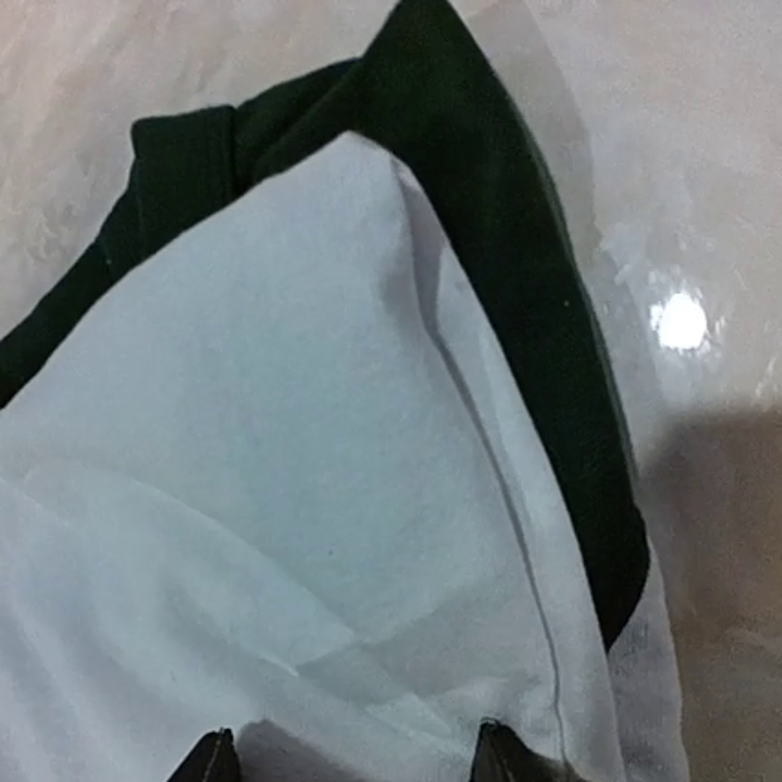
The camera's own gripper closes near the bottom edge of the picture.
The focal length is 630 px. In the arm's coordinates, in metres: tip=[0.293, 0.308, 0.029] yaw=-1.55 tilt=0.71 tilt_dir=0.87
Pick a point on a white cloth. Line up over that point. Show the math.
White cloth: pixel (263, 513)
Where the gripper would land: (383, 741)
Offset right in the picture ≈ -0.025 m
Offset up in the picture ≈ 0.040 m
Picture right, in the arm's axes = (cos(yaw), sin(yaw)) = (cos(-1.55), sin(-1.55)) = (0.021, -1.000)
Picture up, in the arm's axes = (-sin(yaw), cos(yaw)) = (1.000, 0.021)
Move = offset right * picture right + offset up * picture up = -0.025 * (0.021, -1.000) + 0.040 * (1.000, 0.021) = (0.039, 0.026) m
New position = tip + move = (0.293, 0.308) + (0.039, 0.026) = (0.332, 0.334) m
Distance to move = sqrt(0.039^2 + 0.026^2) = 0.047 m
Lined up already (within 0.02 m)? 0.047 >= 0.02, so no
